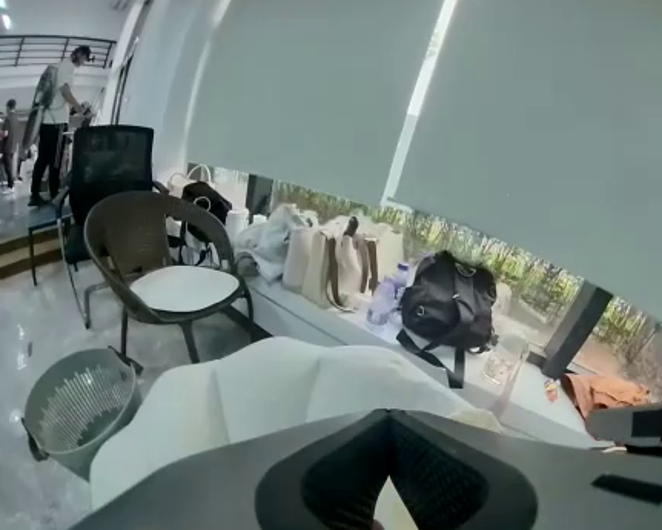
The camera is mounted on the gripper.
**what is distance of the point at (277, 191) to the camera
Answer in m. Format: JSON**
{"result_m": 1.413}

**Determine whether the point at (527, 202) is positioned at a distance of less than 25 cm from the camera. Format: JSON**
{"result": false}

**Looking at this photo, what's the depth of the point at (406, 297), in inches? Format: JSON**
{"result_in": 30.2}

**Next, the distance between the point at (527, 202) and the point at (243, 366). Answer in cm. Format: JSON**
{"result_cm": 89.2}

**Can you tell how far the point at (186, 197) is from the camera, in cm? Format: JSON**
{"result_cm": 116.0}

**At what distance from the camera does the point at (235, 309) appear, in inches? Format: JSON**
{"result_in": 47.6}

